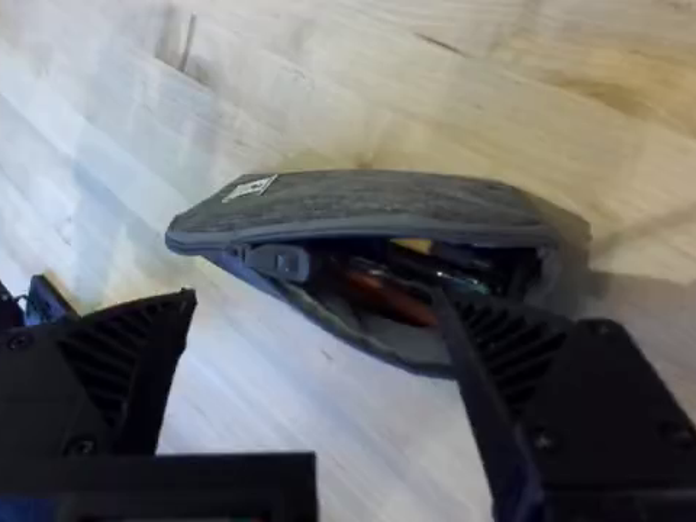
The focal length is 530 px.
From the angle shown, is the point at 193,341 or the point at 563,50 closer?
the point at 563,50

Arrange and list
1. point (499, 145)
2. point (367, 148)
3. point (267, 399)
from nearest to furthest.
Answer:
point (499, 145)
point (367, 148)
point (267, 399)

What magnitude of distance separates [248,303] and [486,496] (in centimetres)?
21.0

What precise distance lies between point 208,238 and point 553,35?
20.5cm

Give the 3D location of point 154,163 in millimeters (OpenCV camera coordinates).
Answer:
(-172, -87, 459)

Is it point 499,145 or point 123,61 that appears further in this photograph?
point 123,61

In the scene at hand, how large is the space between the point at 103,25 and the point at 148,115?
11.2 cm

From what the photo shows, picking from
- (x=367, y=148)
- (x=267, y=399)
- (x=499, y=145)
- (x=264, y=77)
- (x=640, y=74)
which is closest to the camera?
(x=640, y=74)

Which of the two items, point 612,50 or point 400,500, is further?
point 400,500

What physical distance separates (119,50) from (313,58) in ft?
0.760

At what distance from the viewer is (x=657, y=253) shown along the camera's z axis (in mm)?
255

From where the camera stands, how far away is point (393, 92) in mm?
322

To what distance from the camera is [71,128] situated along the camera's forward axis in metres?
0.531

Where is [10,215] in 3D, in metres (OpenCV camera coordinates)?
(-0.417, -0.057, 0.627)

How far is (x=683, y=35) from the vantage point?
24.2 centimetres

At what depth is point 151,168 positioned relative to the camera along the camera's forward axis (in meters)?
0.462

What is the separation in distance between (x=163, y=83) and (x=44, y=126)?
214 millimetres

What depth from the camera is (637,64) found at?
252mm

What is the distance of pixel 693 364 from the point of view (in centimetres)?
25.2

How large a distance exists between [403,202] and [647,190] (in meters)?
0.114

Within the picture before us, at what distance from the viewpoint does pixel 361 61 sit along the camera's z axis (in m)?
0.332

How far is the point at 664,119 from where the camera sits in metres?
0.249

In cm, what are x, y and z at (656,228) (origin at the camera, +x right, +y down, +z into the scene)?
(14.1, -1.5, 25.5)
